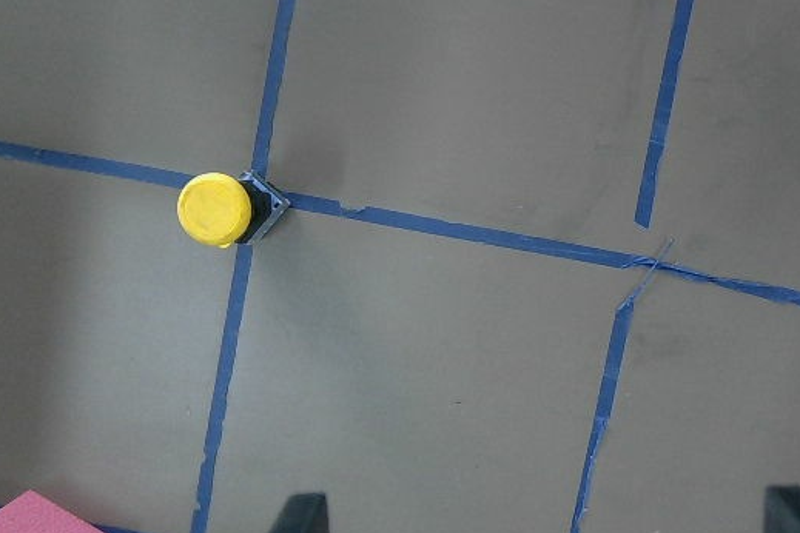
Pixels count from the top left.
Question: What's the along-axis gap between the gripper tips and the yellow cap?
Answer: ~22.0 cm.

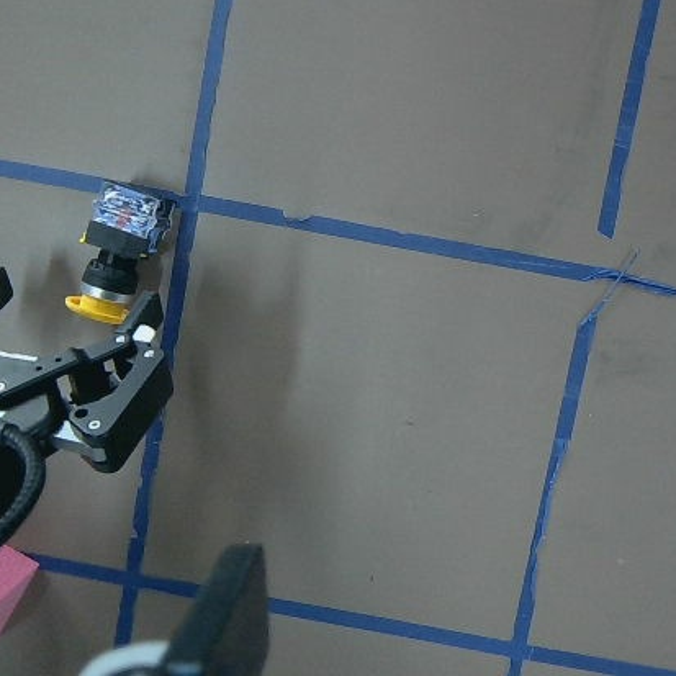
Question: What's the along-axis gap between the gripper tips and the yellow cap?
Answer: ~26.4 cm.

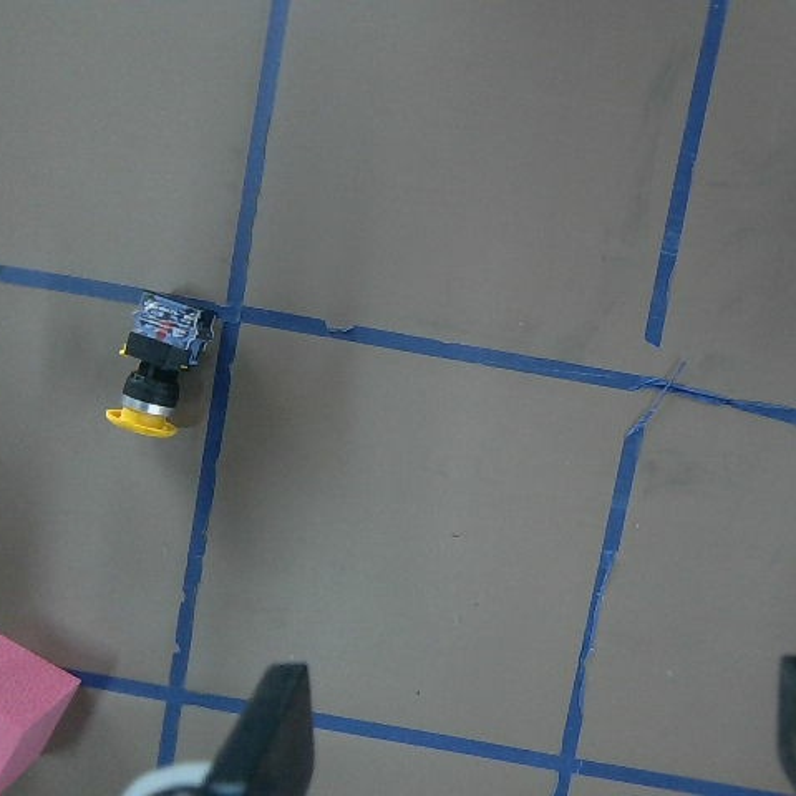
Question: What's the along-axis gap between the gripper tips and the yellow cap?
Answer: ~26.6 cm.

